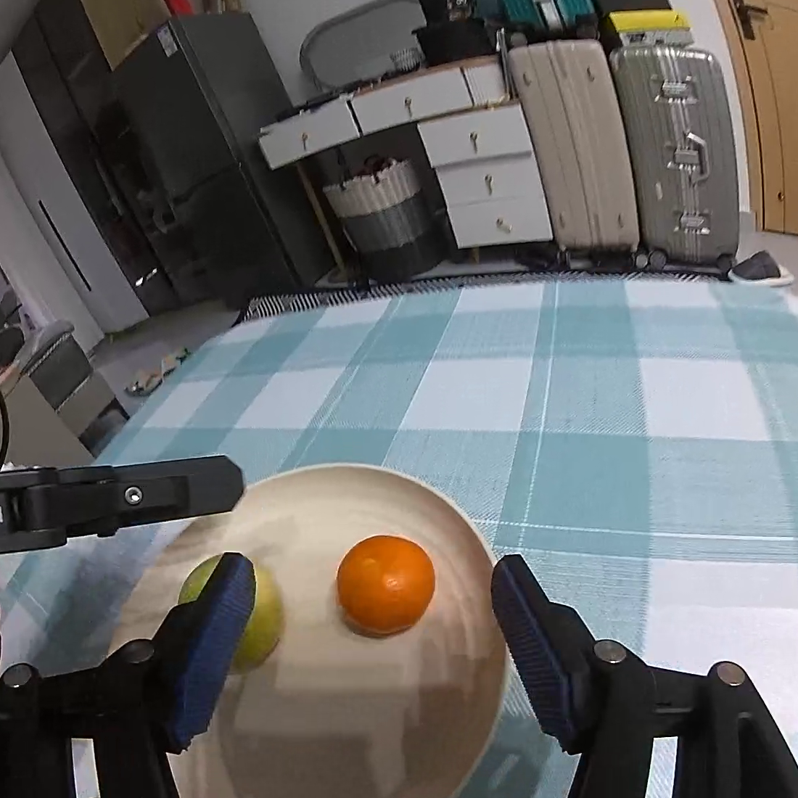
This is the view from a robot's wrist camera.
Where would you grab the yellow-green fruit @ (265, 625), its right or left side, to pull it in toward the middle of the image?
Right

Suppose a sheet of paper hides the photo's right half. Would most of the yellow-green fruit @ (265, 625) be hidden?
No

